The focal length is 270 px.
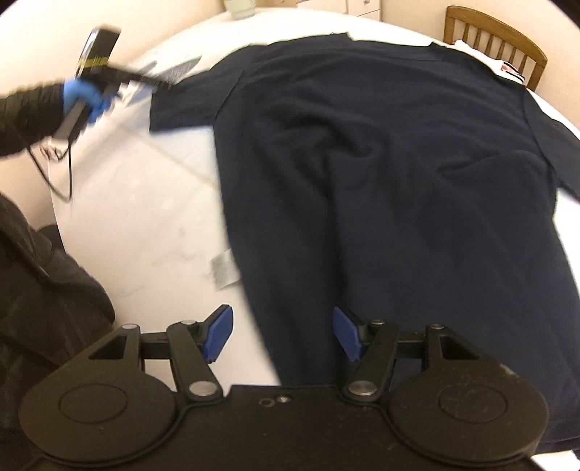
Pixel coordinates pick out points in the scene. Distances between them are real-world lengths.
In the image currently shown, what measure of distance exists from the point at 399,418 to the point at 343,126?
32.6 centimetres

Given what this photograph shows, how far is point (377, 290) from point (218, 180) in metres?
0.209

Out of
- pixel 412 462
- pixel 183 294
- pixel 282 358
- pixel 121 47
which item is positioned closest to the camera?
pixel 412 462

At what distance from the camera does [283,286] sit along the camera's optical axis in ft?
0.783

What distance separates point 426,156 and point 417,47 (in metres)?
0.338

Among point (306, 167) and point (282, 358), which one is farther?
point (306, 167)

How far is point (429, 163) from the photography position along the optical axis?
10.70 inches

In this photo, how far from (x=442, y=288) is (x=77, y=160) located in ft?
2.009

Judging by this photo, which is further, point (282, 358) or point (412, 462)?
point (282, 358)

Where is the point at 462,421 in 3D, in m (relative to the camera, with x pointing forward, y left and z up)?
(0.041, -0.037, -0.036)

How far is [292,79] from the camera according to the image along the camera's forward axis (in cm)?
37.0

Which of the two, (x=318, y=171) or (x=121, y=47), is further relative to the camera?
(x=121, y=47)

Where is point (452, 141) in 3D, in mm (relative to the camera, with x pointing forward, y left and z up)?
(283, -213, 142)

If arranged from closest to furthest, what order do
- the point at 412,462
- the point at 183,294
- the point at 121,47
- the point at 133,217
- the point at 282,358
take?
the point at 412,462
the point at 282,358
the point at 183,294
the point at 133,217
the point at 121,47

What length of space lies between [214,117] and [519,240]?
426 mm

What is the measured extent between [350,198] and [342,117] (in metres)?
0.133

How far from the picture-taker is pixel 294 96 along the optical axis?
351 mm

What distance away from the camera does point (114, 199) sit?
32.6cm

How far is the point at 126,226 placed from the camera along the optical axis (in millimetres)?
300

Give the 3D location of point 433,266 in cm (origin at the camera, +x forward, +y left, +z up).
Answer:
(22.3, -13.4, -1.3)

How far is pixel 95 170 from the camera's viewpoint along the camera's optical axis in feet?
1.201

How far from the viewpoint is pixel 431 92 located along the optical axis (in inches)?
12.90

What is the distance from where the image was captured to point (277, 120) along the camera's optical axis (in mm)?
329
